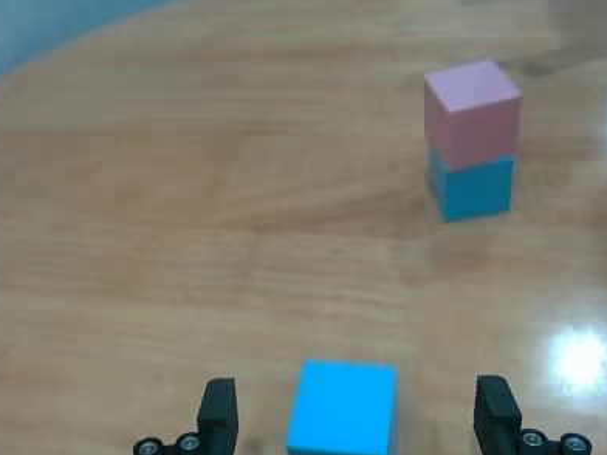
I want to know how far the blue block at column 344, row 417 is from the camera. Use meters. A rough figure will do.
0.18
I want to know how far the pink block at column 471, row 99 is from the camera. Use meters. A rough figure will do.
0.23
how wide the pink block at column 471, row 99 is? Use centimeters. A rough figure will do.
4
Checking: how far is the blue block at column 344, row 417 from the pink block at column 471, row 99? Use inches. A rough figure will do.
5
